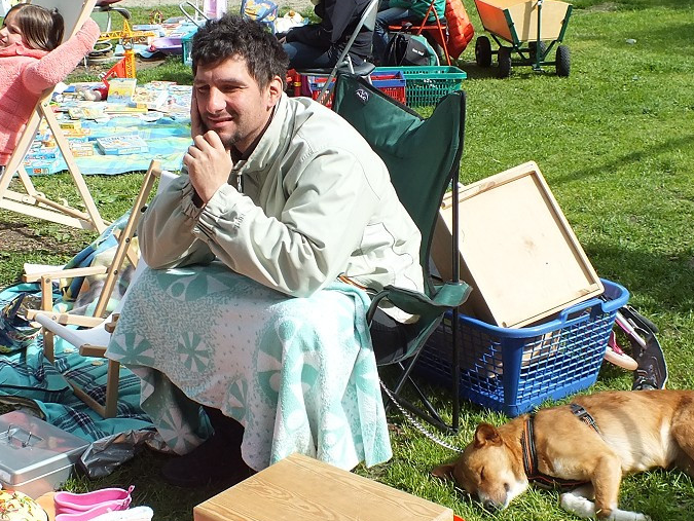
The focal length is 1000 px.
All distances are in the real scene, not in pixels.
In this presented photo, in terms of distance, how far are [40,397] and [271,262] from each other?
1.67 m

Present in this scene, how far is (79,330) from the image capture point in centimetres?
401

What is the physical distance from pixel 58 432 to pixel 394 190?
149cm

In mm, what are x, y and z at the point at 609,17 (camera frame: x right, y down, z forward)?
(3053, -2828, 11794)

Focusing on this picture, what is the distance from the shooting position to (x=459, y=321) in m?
3.58

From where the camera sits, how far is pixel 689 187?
6230 mm

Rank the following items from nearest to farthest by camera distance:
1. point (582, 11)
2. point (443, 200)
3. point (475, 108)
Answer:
point (443, 200) → point (475, 108) → point (582, 11)

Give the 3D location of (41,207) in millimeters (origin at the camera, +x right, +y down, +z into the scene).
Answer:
(-1708, -299, 5567)

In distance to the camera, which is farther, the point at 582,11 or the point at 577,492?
the point at 582,11

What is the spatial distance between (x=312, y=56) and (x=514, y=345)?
4477 millimetres

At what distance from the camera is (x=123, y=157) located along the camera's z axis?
23.4ft

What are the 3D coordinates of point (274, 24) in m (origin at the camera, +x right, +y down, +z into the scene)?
(-0.72, -2.31, 9.80)

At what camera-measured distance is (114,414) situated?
3.95 meters

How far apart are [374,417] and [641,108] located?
5740mm

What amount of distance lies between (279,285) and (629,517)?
4.30 ft

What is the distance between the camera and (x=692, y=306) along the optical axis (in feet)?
15.1

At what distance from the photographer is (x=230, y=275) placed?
3.18 meters

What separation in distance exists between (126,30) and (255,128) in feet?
26.0

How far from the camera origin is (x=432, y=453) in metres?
3.58

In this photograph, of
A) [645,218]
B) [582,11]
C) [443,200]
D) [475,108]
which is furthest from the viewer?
[582,11]

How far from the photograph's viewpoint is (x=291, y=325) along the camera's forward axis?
2911mm

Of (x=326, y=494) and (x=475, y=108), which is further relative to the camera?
(x=475, y=108)

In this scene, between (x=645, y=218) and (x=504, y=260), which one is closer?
(x=504, y=260)
